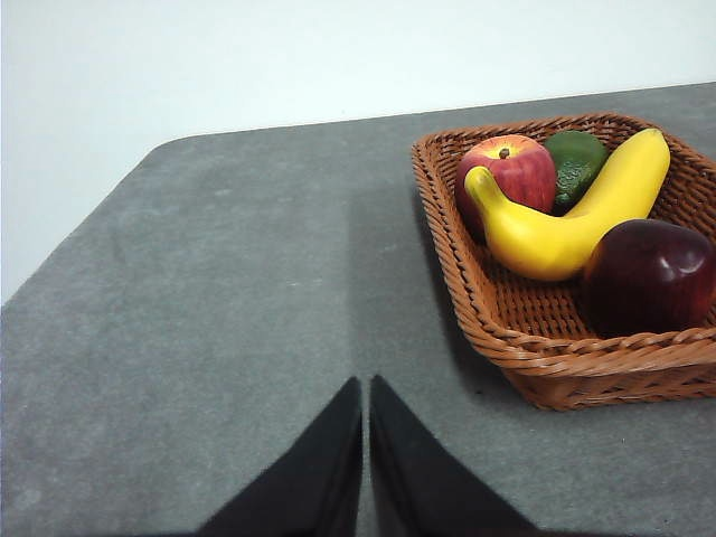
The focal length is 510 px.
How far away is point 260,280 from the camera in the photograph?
382 mm

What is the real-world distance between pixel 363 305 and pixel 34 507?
205 mm

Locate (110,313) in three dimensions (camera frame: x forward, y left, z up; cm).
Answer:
(36.0, 18.1, -3.2)

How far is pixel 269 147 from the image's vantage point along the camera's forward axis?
0.646 m

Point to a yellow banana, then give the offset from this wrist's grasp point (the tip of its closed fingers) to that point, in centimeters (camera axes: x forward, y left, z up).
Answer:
(571,218), offset (18.6, -12.3, 6.0)

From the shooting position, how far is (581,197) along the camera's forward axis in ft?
1.217

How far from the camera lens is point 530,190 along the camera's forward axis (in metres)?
0.335

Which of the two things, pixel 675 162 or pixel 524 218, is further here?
pixel 675 162

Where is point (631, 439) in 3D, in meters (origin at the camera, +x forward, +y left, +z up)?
(0.239, -0.124, -0.080)

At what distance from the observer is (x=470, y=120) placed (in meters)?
0.662

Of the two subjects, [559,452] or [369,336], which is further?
[369,336]

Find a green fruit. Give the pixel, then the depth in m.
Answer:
(576, 162), 0.374 m

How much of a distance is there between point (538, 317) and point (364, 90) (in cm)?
47.9

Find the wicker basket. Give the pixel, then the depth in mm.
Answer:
(526, 341), 209 mm

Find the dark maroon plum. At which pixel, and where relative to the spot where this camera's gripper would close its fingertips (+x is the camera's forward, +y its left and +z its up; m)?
(649, 276), offset (0.124, -0.136, 0.026)

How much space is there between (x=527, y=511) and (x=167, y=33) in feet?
2.157

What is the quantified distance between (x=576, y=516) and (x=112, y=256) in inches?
15.36

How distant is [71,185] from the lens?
2.397 feet

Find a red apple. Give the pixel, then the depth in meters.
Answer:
[506,173], 0.335 meters

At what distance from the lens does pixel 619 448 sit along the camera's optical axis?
23.6 centimetres

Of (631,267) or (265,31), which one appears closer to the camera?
(631,267)

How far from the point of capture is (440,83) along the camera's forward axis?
0.686 metres
